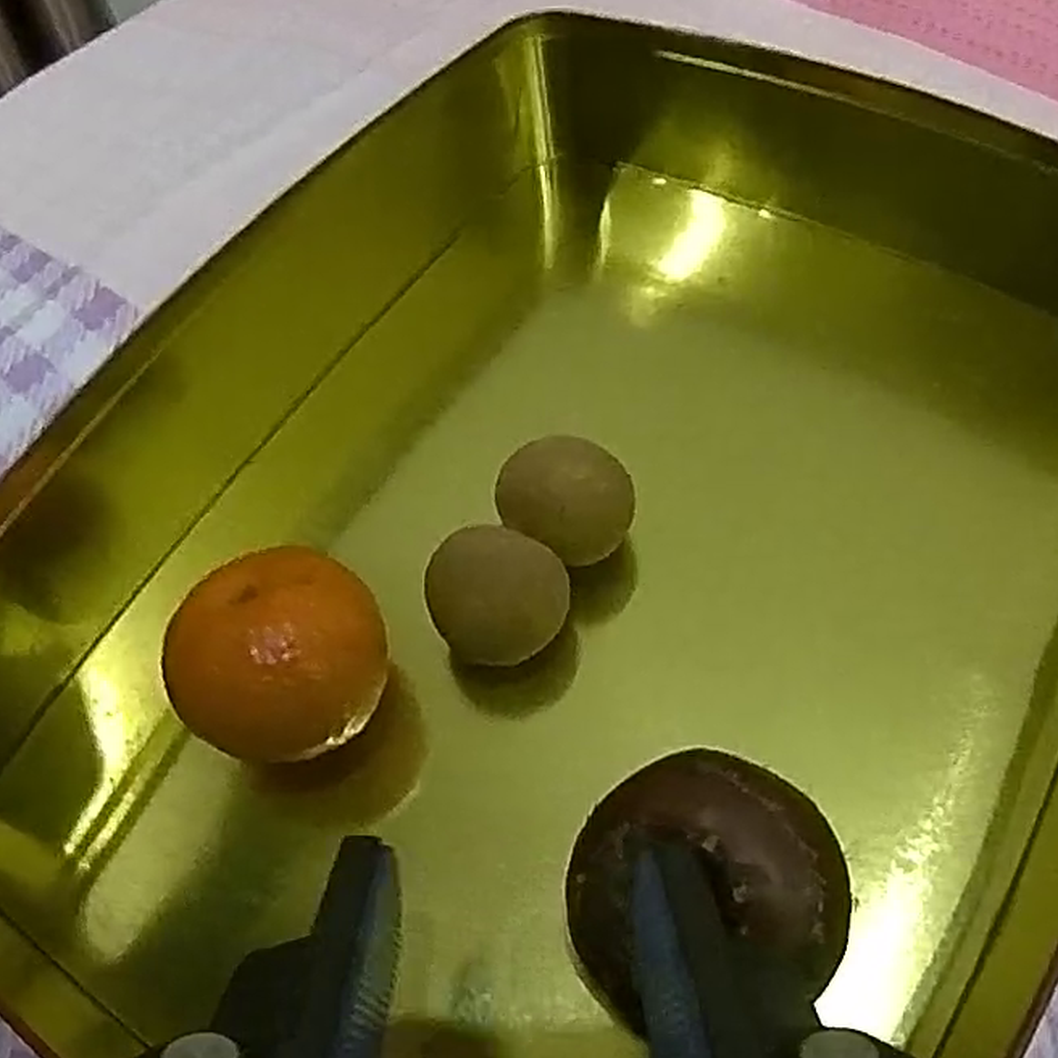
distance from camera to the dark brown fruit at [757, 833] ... 5 inches
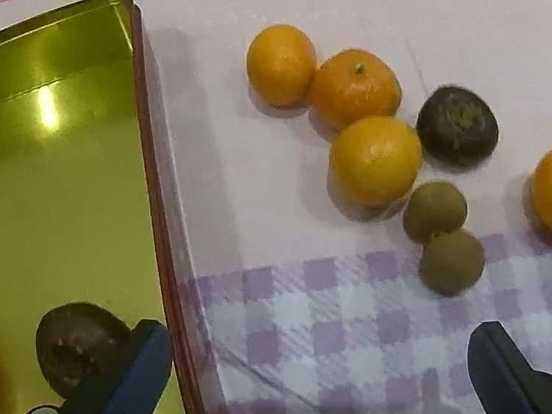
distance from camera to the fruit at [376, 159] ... 6 inches
